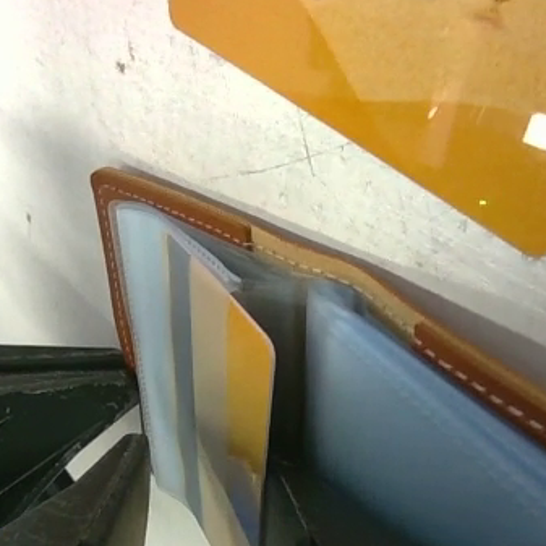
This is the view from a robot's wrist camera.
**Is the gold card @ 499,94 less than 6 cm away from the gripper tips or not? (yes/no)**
no

